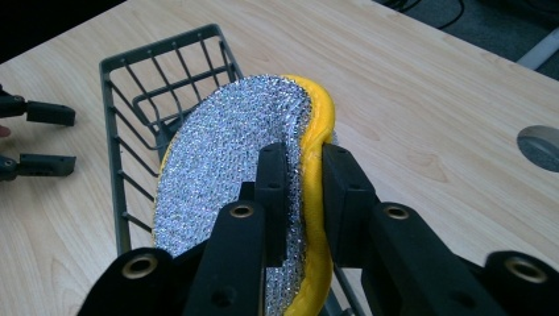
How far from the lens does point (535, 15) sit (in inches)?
50.94

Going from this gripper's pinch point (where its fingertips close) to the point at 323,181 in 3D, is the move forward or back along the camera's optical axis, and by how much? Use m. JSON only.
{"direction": "back", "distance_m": 0.021}

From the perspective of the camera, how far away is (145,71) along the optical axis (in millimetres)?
350

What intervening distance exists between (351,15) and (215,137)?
12.93 inches

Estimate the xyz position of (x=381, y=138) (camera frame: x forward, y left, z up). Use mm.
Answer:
(271, -97, 18)

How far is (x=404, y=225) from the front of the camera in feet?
0.213

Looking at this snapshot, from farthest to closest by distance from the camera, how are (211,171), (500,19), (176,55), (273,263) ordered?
(500,19)
(176,55)
(211,171)
(273,263)

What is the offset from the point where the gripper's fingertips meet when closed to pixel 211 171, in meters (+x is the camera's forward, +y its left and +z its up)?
(0.013, 0.038, 0.000)

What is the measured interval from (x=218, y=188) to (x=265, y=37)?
0.299 metres

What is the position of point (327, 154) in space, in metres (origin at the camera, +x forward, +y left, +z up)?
(0.092, -0.016, 0.001)

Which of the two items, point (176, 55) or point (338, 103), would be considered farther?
point (176, 55)

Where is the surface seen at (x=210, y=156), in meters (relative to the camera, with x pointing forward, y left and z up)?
(0.129, 0.031, 0.001)

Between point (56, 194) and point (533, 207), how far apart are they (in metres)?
0.419

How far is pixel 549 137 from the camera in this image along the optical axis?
258 mm

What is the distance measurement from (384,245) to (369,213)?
0.040ft

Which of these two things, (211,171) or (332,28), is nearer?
(211,171)

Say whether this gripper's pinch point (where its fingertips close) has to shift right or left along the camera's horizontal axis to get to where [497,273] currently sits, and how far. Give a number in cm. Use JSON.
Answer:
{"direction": "right", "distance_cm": 3.3}

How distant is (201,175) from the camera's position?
129 millimetres

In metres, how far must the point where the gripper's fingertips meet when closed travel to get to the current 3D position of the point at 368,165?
0.162

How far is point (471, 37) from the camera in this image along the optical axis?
49.57 inches

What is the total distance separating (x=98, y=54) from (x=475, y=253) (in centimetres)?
47.0

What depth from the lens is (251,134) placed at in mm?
115

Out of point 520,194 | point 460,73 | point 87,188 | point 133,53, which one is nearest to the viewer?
point 133,53

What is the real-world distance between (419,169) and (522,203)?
8.0 centimetres

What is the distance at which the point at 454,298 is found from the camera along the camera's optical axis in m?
0.048

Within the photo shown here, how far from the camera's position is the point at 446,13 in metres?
1.359

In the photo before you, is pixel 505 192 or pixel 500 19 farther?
pixel 500 19
